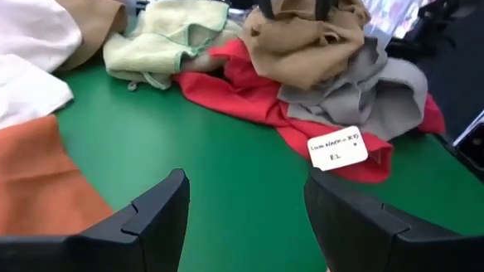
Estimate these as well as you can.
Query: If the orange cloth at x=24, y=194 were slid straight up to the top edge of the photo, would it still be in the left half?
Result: yes
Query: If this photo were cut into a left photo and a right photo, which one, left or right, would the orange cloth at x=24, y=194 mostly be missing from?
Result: right
